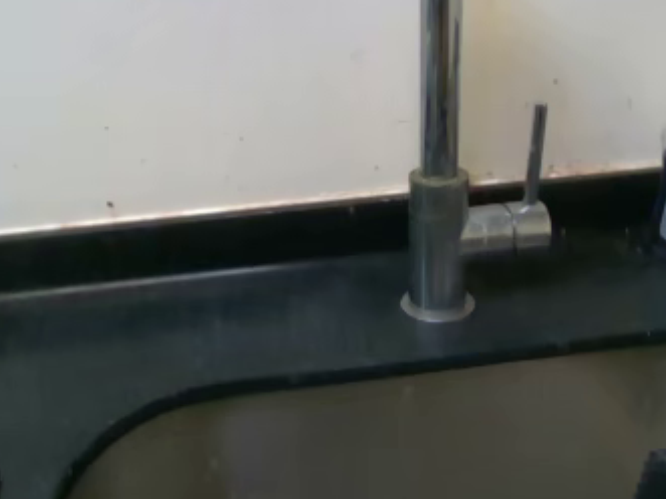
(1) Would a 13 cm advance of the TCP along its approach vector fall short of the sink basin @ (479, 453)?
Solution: Yes.
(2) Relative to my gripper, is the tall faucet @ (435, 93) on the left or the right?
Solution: Easy: right.
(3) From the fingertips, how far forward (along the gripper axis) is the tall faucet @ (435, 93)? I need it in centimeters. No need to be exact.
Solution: 37 cm or so.
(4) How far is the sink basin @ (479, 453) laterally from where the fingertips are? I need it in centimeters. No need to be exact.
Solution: Roughly 9 cm to the right for the sink basin @ (479, 453).
